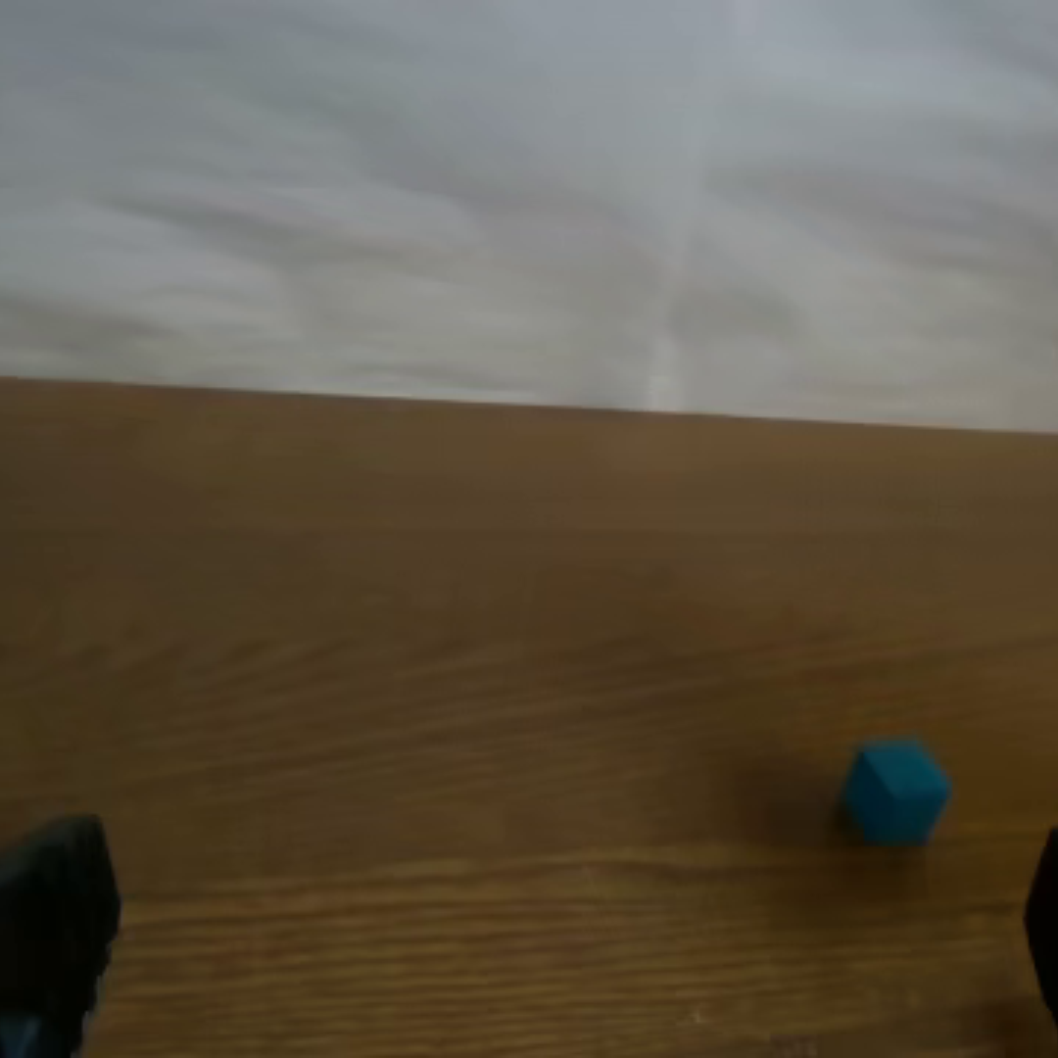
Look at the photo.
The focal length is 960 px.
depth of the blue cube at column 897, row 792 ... 13.7 inches.
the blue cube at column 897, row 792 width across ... 1.5 inches.
